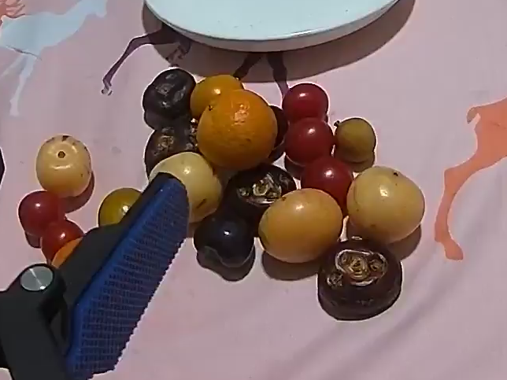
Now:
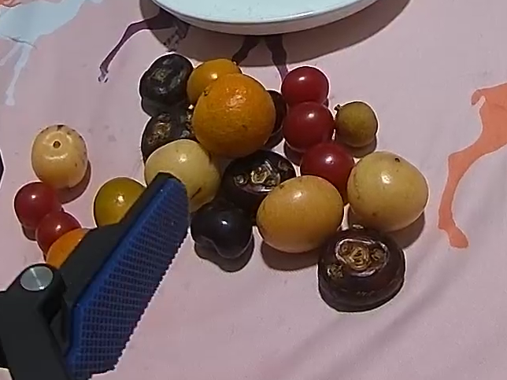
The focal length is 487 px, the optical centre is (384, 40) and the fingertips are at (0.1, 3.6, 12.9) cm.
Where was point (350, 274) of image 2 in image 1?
[349, 283]
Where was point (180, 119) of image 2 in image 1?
[184, 132]
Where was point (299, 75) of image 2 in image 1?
[300, 92]
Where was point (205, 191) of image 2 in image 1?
[209, 203]
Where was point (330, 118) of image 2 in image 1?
[330, 133]
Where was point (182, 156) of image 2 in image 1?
[186, 168]
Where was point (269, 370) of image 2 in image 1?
[271, 374]
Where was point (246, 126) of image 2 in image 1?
[250, 140]
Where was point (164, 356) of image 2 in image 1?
[166, 360]
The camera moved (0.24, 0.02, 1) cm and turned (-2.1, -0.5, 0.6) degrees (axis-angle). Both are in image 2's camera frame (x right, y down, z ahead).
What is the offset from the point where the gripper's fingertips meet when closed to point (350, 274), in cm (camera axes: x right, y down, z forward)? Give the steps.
Same point in image 1: (349, 283)
Lens distortion: too large to triangulate
Depth by eye ≈ 20.6 cm
Right of the camera ≈ -1.6 cm
Down from the camera ≈ 10.8 cm
From the fingertips = (right, down, depth) - fingertips = (-1.6, 10.8, 20.6) - (0.1, 3.6, 12.9) = (-1.7, 7.2, 7.7) cm
Would the fingertips close on that exact spot? no
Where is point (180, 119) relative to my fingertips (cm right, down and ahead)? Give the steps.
Same point in image 1: (184, 132)
Lens distortion: large, but it mostly cancels out here
Without the rotation = (184, 132) rotated by (2.1, 0.5, -0.6) degrees = (191, 115)
Parallax in x = 191 - 180 = 11 px
Pixels from centre = 191 - 384 = -193 px
Depth = (focal length · move right - pixels from centre · move ahead) / parallax = (487 · 0.24 - (-193) · 1) / 11 = (116.88 - (-193)) / 11 = 309.88 / 11 = 28.2 cm
Right of the camera ≈ -12.8 cm
Down from the camera ≈ 4.9 cm
From the fingertips = (right, down, depth) - fingertips = (-12.8, 4.9, 28.2) - (0.1, 3.6, 12.9) = (-12.9, 1.3, 15.3) cm
Would the fingertips close on that exact spot? no
